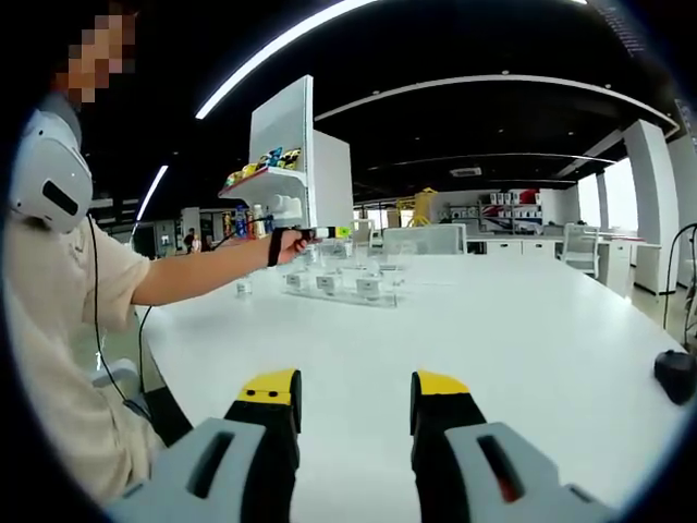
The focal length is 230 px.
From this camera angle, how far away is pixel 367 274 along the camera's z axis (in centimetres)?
48.4

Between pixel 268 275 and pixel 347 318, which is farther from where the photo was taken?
pixel 268 275

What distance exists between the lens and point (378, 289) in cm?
45.4

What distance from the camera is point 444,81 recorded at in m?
1.996

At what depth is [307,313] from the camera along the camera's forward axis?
17.31 inches

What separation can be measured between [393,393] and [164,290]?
402 millimetres

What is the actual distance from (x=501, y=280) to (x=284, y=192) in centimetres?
134.2

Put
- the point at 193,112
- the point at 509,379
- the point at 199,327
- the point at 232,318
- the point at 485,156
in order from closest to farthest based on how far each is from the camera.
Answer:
1. the point at 509,379
2. the point at 199,327
3. the point at 232,318
4. the point at 193,112
5. the point at 485,156

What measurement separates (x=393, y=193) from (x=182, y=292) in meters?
5.219

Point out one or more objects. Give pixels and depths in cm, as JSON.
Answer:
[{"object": "desk", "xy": [524, 327], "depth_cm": 26.9}]

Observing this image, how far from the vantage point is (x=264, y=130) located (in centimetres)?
152.6

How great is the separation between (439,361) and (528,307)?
24.6 centimetres

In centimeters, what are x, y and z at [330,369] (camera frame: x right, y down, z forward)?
(-3.0, 12.3, 24.2)

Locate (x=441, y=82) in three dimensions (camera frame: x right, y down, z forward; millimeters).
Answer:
(1045, -2216, 2024)

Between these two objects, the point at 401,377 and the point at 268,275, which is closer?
the point at 401,377

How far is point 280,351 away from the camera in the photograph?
11.34 inches

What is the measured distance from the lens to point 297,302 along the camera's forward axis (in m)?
0.520

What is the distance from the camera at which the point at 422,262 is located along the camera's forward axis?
982 mm
